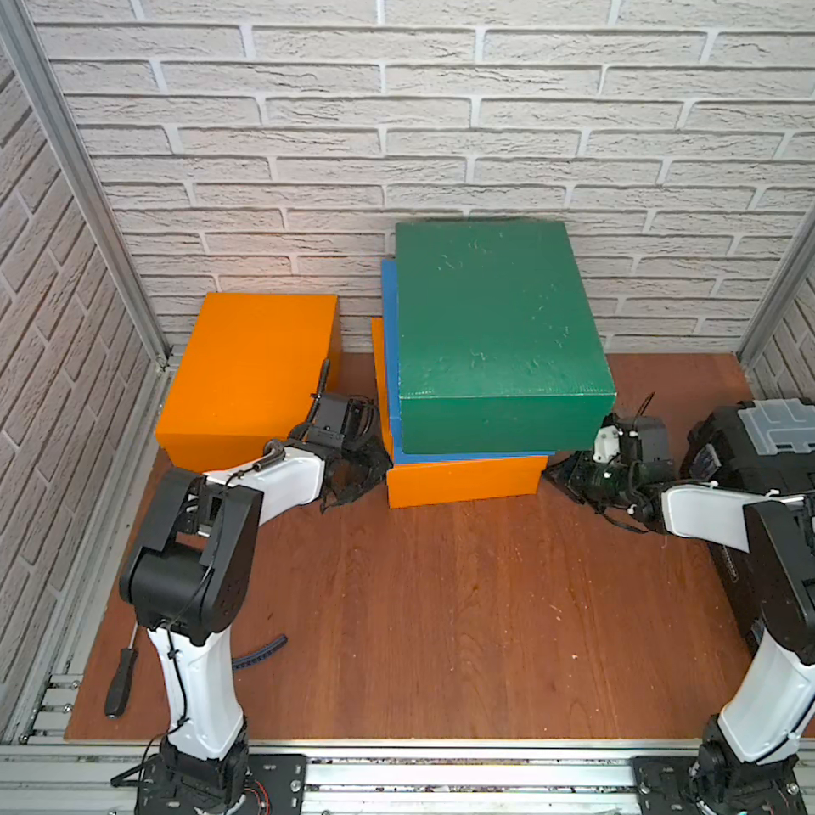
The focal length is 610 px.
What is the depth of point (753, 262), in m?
1.122
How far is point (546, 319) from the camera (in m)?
0.782
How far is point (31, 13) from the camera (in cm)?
80.4
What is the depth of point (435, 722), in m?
0.809
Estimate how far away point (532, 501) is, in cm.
102.2
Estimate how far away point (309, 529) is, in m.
0.986
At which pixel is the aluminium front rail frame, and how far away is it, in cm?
(440, 811), 74.9 cm
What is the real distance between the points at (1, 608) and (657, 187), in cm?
114.4
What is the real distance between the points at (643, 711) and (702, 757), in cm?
13.7
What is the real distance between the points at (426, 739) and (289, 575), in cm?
30.5
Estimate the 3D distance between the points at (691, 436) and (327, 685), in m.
0.663
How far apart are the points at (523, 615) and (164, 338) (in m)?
0.868
